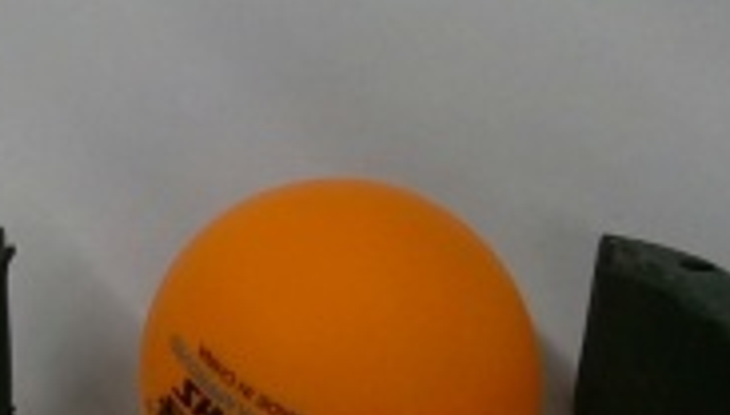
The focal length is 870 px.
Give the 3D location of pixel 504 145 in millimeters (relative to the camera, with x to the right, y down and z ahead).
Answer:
(19, -9, 127)

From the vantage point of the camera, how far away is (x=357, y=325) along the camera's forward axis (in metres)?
0.074

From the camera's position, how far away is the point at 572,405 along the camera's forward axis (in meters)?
0.106

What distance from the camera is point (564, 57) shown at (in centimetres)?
13.5

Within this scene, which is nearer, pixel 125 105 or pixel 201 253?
pixel 201 253

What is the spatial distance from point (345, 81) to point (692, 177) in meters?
0.049

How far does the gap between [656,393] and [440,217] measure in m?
0.025

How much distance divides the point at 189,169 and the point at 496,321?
0.180 ft

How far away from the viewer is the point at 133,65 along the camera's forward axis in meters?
0.127

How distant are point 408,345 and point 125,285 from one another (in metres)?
0.050

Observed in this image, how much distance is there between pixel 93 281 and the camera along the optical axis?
111 millimetres

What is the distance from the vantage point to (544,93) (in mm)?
132

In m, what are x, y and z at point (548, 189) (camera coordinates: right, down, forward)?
(0.024, -0.002, 0.124)

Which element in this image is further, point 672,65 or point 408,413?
point 672,65

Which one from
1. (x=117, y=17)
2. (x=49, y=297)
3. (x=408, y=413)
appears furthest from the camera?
(x=117, y=17)

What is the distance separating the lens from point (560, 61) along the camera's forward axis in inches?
5.31

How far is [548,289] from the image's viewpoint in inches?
4.62

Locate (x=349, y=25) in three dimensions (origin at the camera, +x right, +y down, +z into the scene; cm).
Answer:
(-0.3, -2.8, 13.4)

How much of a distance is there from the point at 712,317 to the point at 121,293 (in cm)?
6.8

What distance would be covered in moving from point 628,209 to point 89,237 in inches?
2.86

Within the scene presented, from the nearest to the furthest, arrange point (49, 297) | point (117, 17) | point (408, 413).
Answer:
point (408, 413) → point (49, 297) → point (117, 17)

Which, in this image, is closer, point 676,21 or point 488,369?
point 488,369

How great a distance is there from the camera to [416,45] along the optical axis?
0.134 metres
